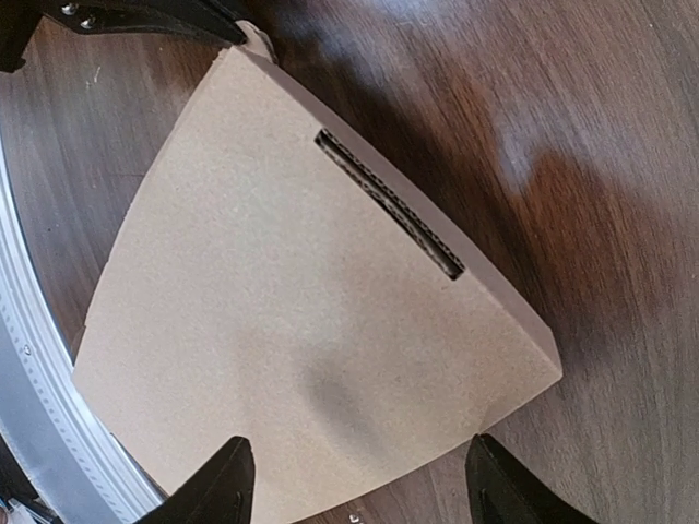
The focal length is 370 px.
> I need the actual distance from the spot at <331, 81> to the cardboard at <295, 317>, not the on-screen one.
8.9 centimetres
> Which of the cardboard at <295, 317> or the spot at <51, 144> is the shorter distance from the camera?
The cardboard at <295, 317>
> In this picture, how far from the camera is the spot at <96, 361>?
13.5 centimetres
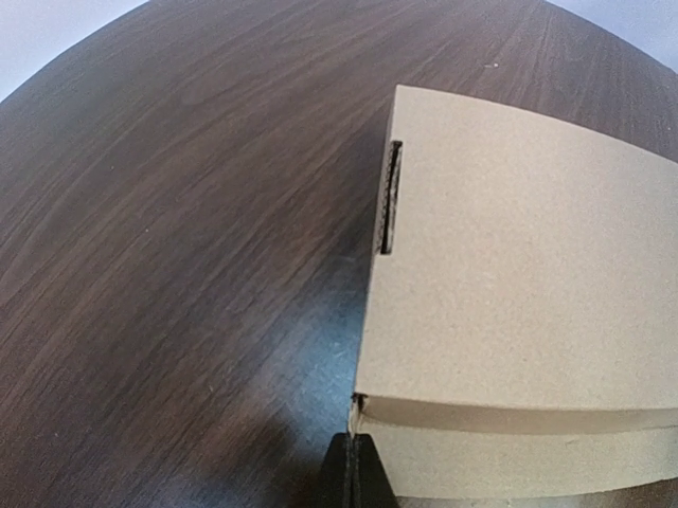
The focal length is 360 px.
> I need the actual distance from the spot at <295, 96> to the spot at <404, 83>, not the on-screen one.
7.1 centimetres
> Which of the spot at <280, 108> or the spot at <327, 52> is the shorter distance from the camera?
The spot at <280, 108>
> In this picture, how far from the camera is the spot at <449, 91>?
20.4 centimetres
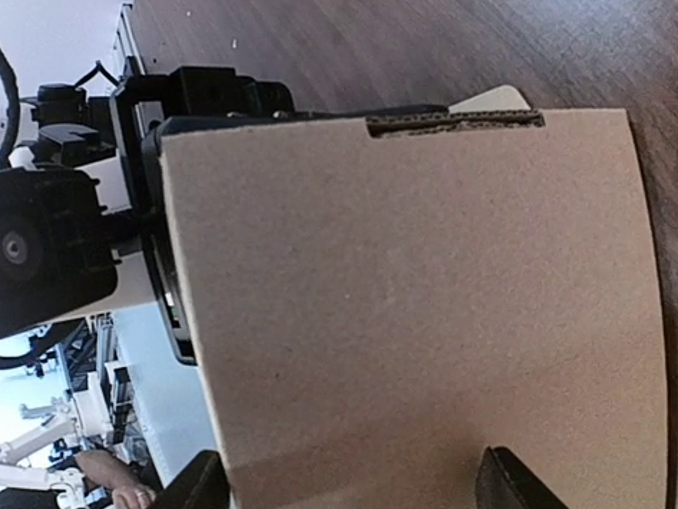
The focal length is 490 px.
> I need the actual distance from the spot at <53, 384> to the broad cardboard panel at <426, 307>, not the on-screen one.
282.1 centimetres
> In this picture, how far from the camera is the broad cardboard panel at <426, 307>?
9.6 centimetres
